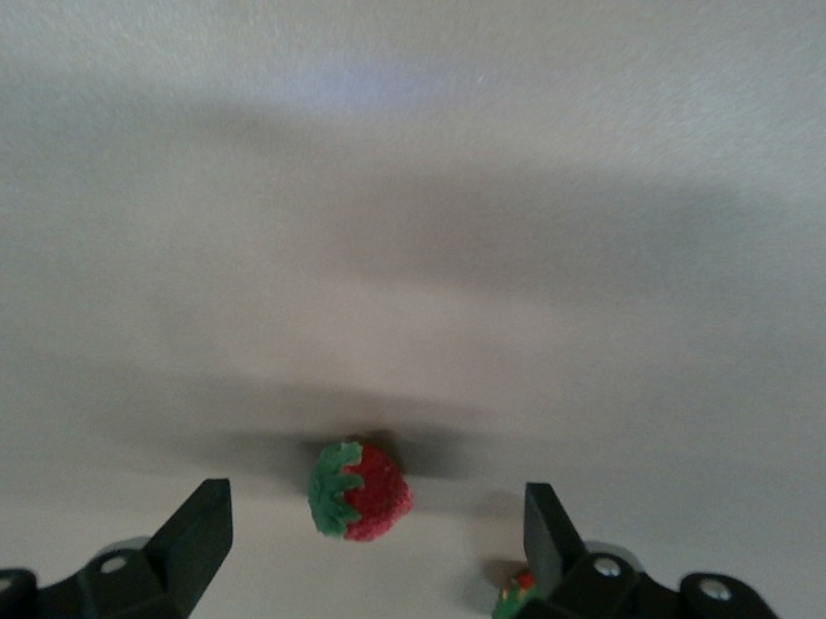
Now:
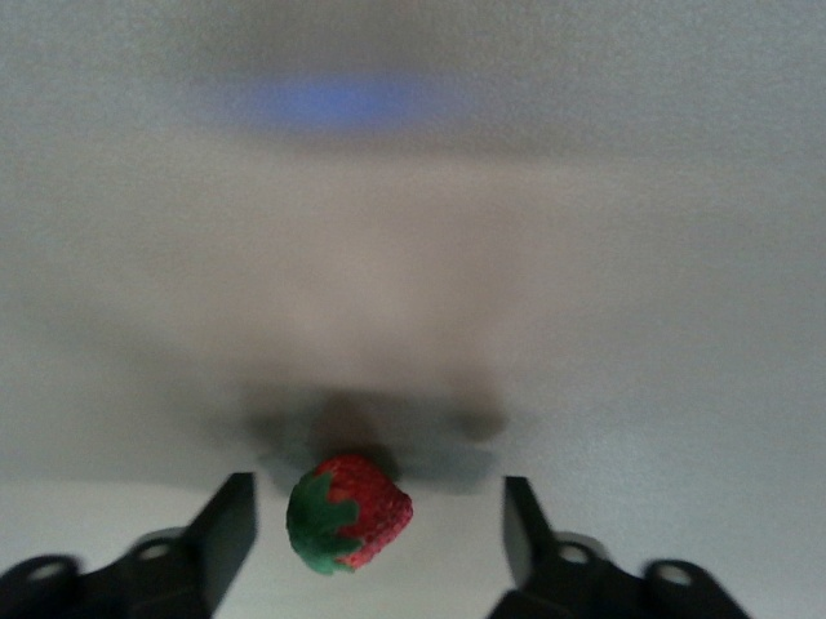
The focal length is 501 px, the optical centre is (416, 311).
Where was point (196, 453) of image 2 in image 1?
[419, 558]
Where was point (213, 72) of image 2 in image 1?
[550, 313]
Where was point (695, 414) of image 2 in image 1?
[796, 563]
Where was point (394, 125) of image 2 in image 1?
[643, 352]
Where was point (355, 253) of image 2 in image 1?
[594, 423]
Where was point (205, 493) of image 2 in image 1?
[408, 594]
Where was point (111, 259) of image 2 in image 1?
[434, 410]
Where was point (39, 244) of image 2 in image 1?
[393, 395]
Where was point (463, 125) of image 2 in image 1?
[683, 356]
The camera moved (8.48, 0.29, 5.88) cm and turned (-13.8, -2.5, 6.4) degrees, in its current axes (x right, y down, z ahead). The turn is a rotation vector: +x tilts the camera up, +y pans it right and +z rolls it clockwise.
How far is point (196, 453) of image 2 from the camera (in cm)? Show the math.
Match in image 1: (419, 558)
Lens distortion: small
Without the rotation = (419, 558) rotated by (13.8, 2.5, -6.4) degrees = (459, 419)
Disparity in x = 459 - 196 = 263 px
Pixels from centre = 459 - 416 = 43 px
Depth = (focal length · move right - pixels from centre · move ahead) / disparity = (501 · 8.48 - 43 · 5.88) / 263 = (4248.48 - 252.84) / 263 = 3995.64 / 263 = 15.2 cm
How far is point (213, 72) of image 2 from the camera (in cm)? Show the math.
Match in image 1: (550, 313)
Lens distortion: small
Without the rotation = (550, 313) rotated by (13.8, 2.5, -6.4) degrees = (571, 172)
Disparity in x = 571 - 213 = 358 px
Pixels from centre = 571 - 416 = 155 px
Depth = (focal length · move right - pixels from centre · move ahead) / disparity = (501 · 8.48 - 155 · 5.88) / 358 = (4248.48 - 911.4) / 358 = 3337.08 / 358 = 9.3 cm
